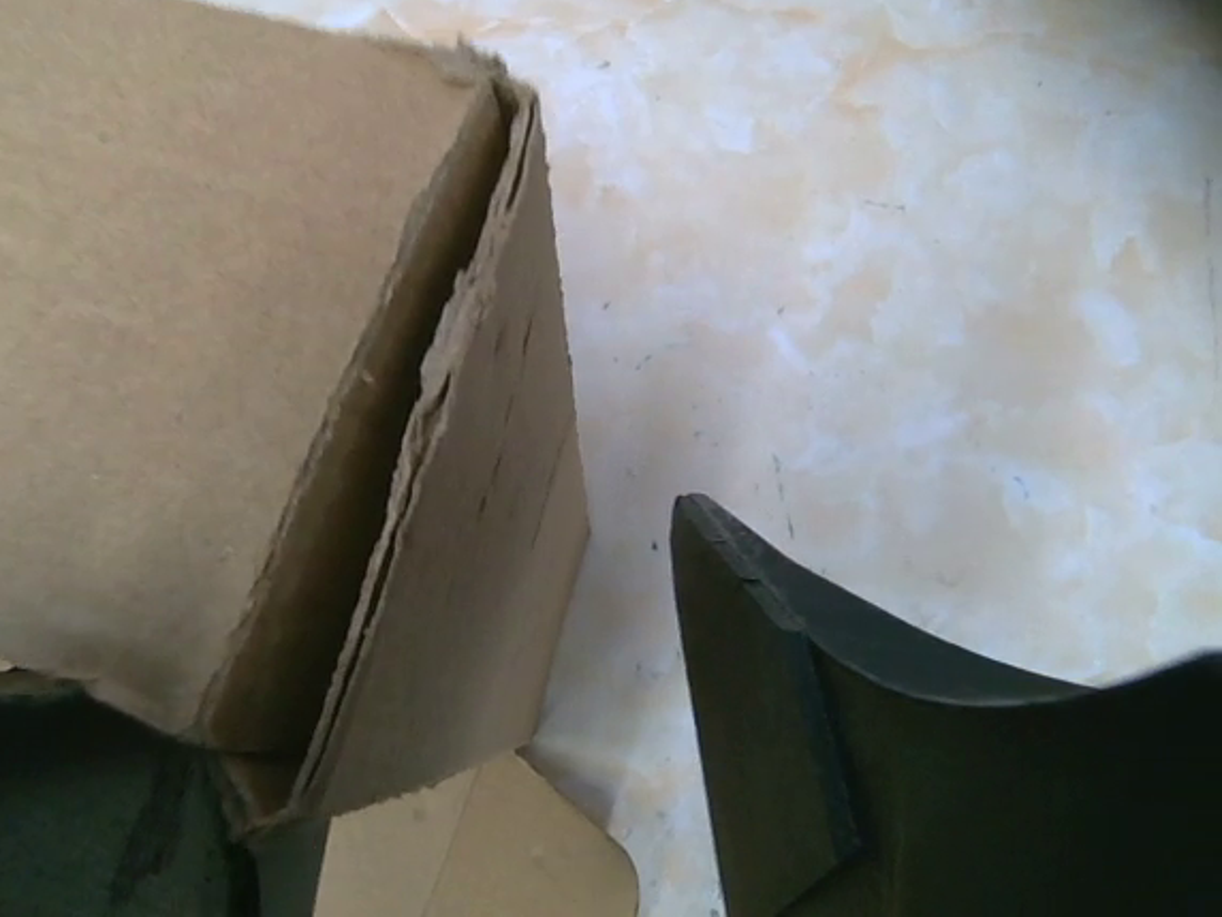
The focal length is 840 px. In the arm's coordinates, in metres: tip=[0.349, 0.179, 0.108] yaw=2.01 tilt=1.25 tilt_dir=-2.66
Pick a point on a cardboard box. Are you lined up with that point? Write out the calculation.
Cardboard box: pixel (218, 424)
Going straight down, the gripper lands at: (517, 524)
Error right in the image ≈ -0.016 m
Error up in the image ≈ -0.011 m (measured in the arm's xy plane; from this camera angle, the point appears above the landing spot)
Image right, in the arm's axes = (cos(yaw), sin(yaw)) = (cos(2.01), sin(2.01)) = (-0.425, 0.905)
Image up, in the arm's axes = (-sin(yaw), cos(yaw)) = (-0.905, -0.425)
Move = error right * image right + error up * image up = -0.016 * (-0.425, 0.905) + (-0.011) * (-0.905, -0.425) = (0.017, -0.010) m
Target = tip + move = (0.349, 0.179) + (0.017, -0.010) = (0.366, 0.169) m
Distance to move = sqrt(0.017^2 + (-0.010)^2) = 0.01972 m
Lined up (within 0.02 m)? 0.01972 < 0.02, so yes
